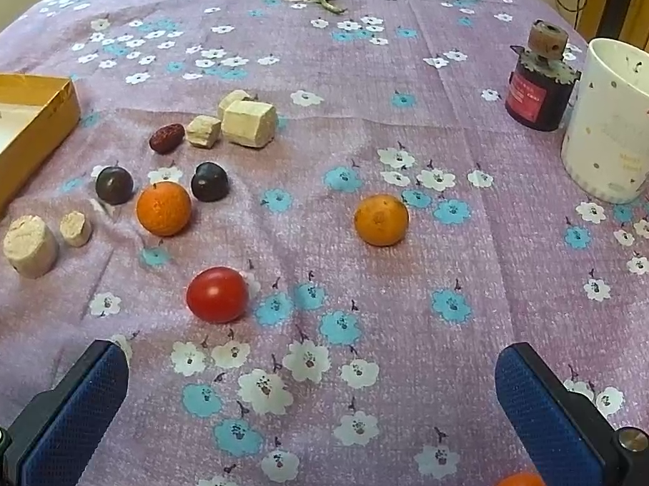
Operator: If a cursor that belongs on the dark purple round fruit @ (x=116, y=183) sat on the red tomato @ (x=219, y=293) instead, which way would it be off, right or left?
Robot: right
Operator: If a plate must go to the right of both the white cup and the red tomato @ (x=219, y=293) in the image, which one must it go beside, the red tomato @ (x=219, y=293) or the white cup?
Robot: the white cup
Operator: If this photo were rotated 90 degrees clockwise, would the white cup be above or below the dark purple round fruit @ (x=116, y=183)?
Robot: below
